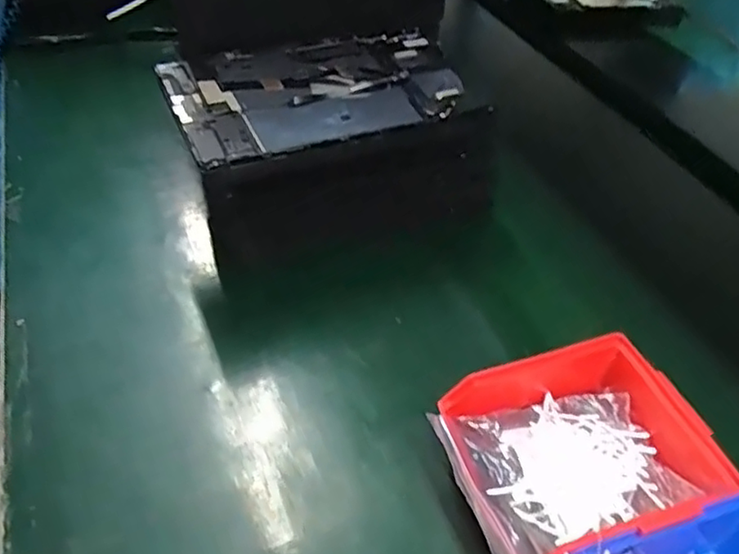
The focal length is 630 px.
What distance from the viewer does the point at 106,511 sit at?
1.262ft

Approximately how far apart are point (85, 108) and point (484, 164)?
0.478 m

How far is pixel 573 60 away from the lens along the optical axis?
1.077 m

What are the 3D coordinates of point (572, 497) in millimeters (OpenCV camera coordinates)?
(119, 129, 371)

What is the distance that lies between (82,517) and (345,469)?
162 millimetres

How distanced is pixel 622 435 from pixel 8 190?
55.7 cm

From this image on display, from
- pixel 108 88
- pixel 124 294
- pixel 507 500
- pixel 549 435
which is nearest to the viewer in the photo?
pixel 507 500

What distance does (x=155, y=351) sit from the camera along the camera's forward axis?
0.467 m

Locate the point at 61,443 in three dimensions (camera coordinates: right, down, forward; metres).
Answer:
(-0.200, 0.108, 0.411)

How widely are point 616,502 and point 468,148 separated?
0.291 meters

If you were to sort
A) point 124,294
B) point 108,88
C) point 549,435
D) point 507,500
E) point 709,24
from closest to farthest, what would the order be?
point 507,500 → point 549,435 → point 124,294 → point 108,88 → point 709,24

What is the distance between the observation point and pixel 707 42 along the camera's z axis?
1313mm

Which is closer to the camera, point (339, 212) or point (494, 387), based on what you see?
point (494, 387)

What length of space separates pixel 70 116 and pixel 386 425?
542 millimetres

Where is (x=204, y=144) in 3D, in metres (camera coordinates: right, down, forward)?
(-0.114, -0.092, 0.438)

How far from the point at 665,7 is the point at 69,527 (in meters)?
1.077

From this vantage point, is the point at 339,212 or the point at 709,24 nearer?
the point at 339,212

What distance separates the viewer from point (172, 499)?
39.1cm

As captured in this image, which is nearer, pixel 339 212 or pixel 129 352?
pixel 129 352

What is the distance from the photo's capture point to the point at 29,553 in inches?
14.38

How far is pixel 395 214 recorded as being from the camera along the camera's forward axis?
0.551 m

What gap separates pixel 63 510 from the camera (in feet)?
1.257

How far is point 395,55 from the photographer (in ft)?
1.776
